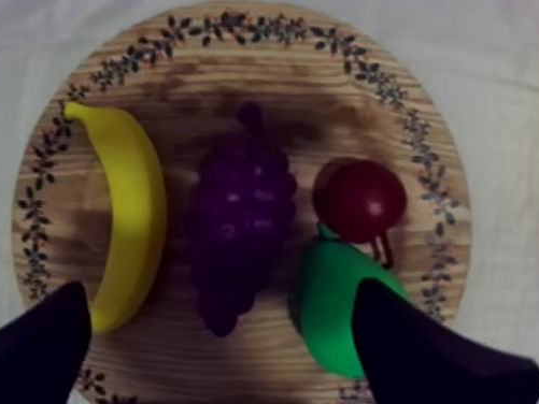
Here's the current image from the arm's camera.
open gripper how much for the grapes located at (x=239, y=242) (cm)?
about 5.2 cm
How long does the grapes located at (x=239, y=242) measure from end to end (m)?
about 0.134 m
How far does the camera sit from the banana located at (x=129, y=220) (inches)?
about 8.9 in
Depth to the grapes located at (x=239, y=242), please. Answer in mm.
about 204 mm
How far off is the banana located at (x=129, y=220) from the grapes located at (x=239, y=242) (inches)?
about 2.6 in
